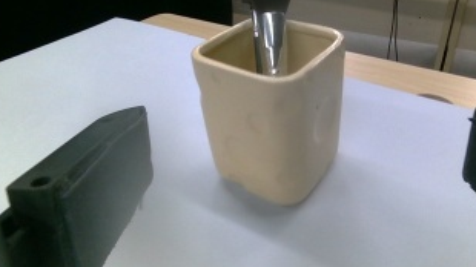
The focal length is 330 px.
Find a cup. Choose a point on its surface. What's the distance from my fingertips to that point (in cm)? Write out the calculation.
Where the fingertips would meet: pixel (303, 115), depth ≈ 11.2 cm
Cup: pixel (272, 115), depth ≈ 19.0 cm
Ahead = object depth - fingertip depth = 19.0 - 11.2 = 7.8 cm
Right of the fingertips ≈ -1.2 cm
Down from the fingertips ≈ 0.5 cm
Distance = √(ahead² + right² + down²) = √(7.8² + (-1.2)² + 0.5²) = 7.9 cm
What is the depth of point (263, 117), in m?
0.192
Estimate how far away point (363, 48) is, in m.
1.552
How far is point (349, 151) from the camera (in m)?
0.285
